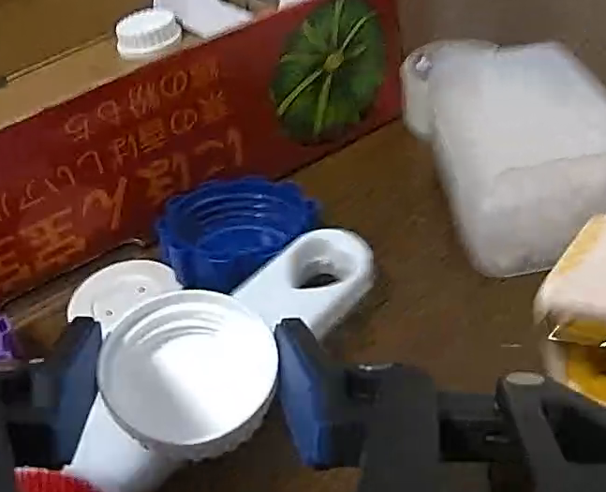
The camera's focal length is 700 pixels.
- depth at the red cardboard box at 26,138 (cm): 19.7
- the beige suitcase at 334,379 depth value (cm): Beige suitcase not visible
